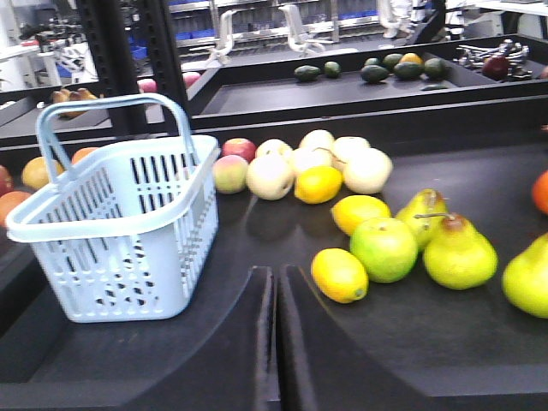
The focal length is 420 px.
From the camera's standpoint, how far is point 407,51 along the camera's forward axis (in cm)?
167.1

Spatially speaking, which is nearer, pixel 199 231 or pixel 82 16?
pixel 199 231

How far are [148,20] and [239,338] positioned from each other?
37.96 inches

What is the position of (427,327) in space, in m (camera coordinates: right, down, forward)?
(0.169, 0.145, 0.462)

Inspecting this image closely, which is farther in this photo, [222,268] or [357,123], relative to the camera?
[357,123]

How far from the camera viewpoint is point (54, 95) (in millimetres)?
1591

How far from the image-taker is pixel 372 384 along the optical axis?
0.214 ft

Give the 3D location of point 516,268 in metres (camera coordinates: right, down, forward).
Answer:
(0.263, 0.081, 0.458)

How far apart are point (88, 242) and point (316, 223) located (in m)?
0.353

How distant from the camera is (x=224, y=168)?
80.5cm

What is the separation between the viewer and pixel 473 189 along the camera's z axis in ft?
2.380

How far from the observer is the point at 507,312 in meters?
0.467

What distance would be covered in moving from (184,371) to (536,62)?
68.92 inches

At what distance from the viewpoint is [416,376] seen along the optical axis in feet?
1.093

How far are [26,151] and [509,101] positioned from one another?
112.7cm

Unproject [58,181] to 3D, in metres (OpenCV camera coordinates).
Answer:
(-0.280, -0.016, 0.563)

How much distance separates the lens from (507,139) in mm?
903

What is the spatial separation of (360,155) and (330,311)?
0.328 m

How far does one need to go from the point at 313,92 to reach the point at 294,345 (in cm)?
146.9

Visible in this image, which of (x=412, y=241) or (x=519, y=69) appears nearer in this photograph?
(x=412, y=241)

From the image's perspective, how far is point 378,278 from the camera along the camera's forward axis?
51.7 centimetres

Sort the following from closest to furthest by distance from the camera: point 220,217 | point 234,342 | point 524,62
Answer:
point 234,342, point 220,217, point 524,62

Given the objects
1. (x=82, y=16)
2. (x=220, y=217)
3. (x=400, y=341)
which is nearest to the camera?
(x=400, y=341)
